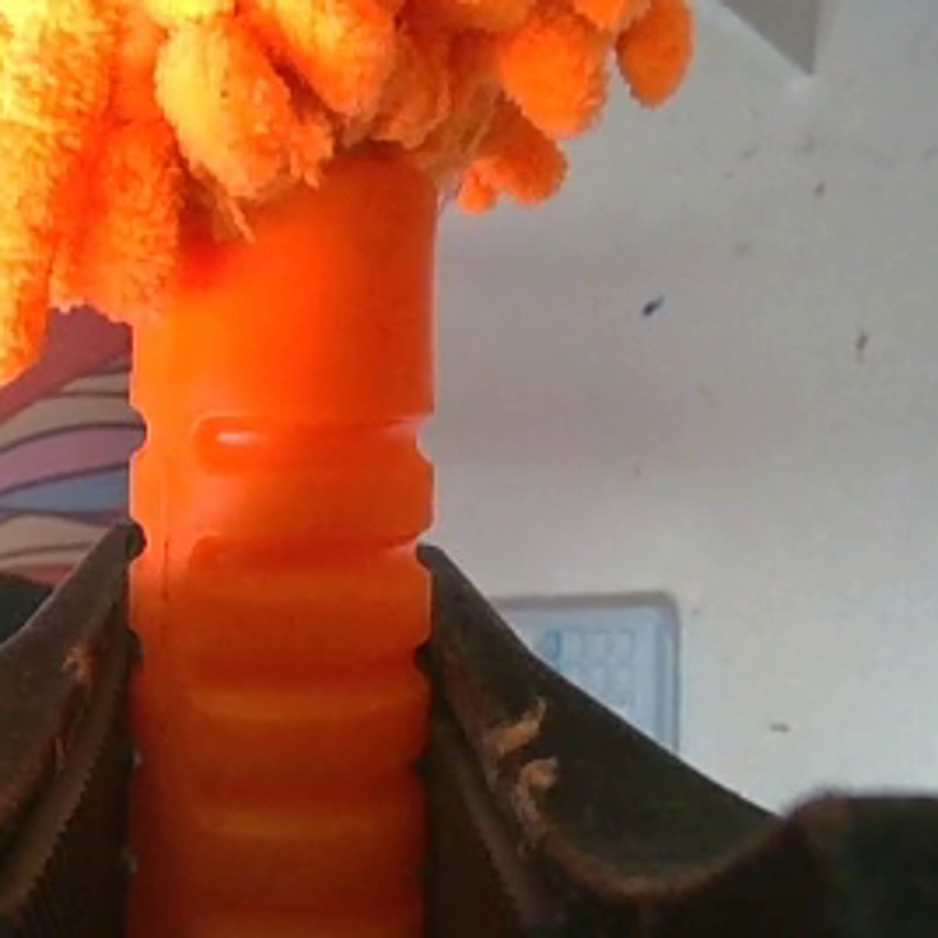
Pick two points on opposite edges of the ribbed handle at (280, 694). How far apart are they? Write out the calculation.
Actual size ~ 2.2 cm
Opposite edges: (138, 693), (425, 696)
Size in the image = sqrt((425 - 138)**2 + (696 - 693)**2) = 287 px
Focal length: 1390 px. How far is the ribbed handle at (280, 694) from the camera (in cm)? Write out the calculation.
Distance = focal length * actual size / size in the image = 1390 * 2.2 / 287 = 10.7 cm
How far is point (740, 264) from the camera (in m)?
0.523
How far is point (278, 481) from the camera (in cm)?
10.4
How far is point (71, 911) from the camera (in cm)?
8.1
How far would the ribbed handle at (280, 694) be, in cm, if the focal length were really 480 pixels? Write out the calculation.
Distance = focal length * actual size / size in the image = 480 * 2.2 / 287 = 3.7 cm
